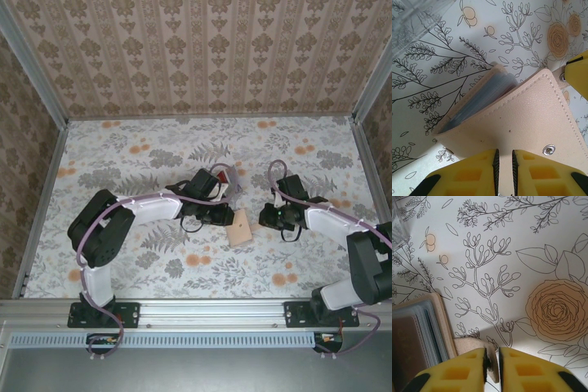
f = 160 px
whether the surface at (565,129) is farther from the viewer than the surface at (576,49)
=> nope
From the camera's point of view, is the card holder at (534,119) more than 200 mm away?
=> nope
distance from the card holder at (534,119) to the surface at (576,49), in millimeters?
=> 149
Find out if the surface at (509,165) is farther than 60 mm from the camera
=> yep
